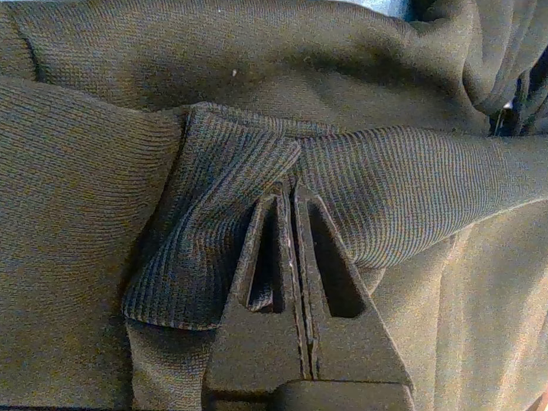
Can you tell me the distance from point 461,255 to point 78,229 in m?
0.197

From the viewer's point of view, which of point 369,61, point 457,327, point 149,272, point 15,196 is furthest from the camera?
point 457,327

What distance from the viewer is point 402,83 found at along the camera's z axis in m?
0.177

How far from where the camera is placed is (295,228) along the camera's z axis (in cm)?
9.7

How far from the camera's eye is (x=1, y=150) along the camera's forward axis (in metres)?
0.067

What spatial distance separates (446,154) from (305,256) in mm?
95

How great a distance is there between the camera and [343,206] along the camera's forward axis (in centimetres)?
12.7

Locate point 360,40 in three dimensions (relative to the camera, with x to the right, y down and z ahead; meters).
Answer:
(0.032, -0.062, 0.147)

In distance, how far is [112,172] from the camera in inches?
3.37

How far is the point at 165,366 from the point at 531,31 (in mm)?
248

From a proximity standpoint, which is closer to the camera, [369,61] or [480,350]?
[369,61]

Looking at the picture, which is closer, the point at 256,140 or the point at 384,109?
the point at 256,140

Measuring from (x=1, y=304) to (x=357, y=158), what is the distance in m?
0.106

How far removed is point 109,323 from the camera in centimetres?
9.8

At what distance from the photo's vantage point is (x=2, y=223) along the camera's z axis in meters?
0.070

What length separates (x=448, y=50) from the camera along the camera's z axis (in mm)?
169

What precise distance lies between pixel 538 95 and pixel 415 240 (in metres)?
0.170

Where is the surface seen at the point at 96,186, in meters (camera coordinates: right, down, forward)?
(-0.040, -0.004, 0.084)

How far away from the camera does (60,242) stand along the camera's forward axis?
8.0 cm

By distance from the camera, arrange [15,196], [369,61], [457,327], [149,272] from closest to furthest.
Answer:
[15,196] → [149,272] → [369,61] → [457,327]

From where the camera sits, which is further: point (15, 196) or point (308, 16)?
point (308, 16)

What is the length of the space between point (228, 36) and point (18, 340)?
0.323 feet

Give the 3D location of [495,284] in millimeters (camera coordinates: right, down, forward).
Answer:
(137, 49, 244)
